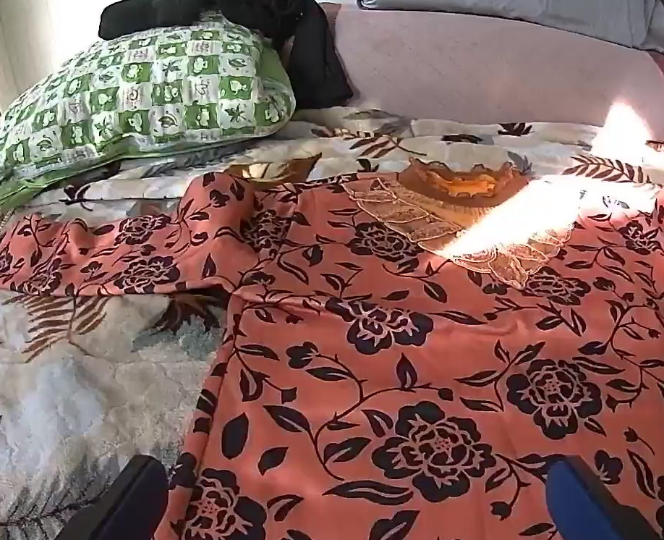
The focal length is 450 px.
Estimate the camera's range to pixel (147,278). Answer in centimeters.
About 39.4 centimeters from the camera.
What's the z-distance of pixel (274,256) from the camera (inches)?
Roughly 16.3 inches from the viewpoint.
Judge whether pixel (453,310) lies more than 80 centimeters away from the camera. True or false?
False.
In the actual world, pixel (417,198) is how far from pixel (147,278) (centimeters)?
I get 30.6 centimeters.
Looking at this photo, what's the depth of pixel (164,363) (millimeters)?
It's 330 millimeters away.
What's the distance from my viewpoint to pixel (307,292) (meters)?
Around 0.378 meters.
